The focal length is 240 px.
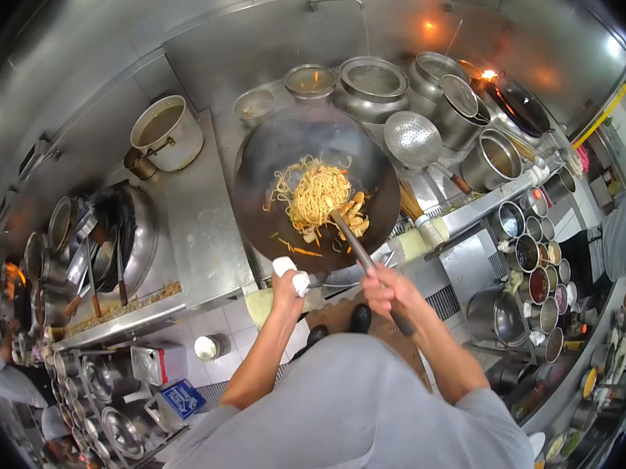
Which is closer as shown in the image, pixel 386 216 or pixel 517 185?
pixel 386 216

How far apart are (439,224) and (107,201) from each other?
1381mm

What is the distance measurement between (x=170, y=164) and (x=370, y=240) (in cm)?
82.4

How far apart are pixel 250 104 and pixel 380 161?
0.733 metres

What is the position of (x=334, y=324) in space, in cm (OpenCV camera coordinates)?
(14.3, 60.3, 152.5)

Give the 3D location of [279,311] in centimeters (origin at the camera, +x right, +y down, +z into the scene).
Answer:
(-6.8, 15.6, 46.5)

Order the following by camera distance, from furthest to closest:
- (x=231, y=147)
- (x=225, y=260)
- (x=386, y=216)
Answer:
(x=231, y=147) > (x=225, y=260) > (x=386, y=216)

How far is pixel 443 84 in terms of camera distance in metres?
0.772

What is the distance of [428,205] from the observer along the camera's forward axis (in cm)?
84.1

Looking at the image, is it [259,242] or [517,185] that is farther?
[517,185]

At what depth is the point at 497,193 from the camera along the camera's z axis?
81.2 centimetres

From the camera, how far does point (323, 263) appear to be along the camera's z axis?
0.601m

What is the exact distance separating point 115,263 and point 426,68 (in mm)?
1796

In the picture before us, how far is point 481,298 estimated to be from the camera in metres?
1.159

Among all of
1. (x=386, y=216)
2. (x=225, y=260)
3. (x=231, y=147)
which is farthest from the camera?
(x=231, y=147)

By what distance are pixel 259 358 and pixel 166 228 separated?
0.723 m

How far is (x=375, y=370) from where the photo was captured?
31.2cm

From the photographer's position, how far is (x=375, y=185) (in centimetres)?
67.3

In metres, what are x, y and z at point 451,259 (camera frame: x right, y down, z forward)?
(0.908, 0.167, 1.382)

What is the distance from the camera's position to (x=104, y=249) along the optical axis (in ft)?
2.491

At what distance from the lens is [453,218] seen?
2.580 ft

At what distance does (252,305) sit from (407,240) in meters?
0.554
